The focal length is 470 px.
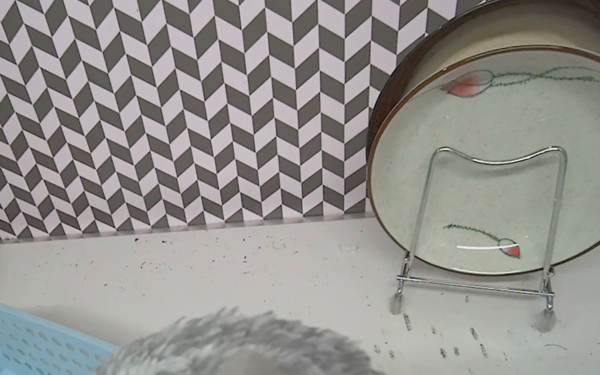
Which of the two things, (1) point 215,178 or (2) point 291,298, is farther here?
(1) point 215,178

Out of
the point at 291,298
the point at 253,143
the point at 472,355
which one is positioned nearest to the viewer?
the point at 472,355

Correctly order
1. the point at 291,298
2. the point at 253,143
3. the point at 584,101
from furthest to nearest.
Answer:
the point at 253,143, the point at 291,298, the point at 584,101

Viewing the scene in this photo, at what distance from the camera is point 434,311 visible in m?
0.44

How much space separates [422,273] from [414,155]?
0.15 metres

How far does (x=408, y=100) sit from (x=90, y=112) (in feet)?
1.11

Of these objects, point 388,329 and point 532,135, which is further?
point 388,329

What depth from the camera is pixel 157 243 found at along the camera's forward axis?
0.53m

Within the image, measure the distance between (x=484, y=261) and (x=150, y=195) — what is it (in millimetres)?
356

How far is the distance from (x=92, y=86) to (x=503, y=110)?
377 millimetres

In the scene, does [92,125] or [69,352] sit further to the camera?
[92,125]

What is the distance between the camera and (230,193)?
1.845 feet

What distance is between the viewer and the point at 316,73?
50.5 cm

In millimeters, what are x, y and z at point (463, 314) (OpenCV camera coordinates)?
(137, 106, 435)

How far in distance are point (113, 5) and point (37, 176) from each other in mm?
212

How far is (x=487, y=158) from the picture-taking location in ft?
1.22

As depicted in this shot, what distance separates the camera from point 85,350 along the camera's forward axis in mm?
297

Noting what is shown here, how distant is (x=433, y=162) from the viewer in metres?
0.37

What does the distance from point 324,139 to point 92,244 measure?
0.964 feet

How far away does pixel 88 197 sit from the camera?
55.0 centimetres

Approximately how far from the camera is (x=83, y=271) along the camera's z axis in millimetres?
502

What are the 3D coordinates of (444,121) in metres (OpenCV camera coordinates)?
(0.092, -0.037, 0.360)

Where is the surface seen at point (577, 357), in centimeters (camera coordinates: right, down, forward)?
(20.8, 12.5, 39.8)
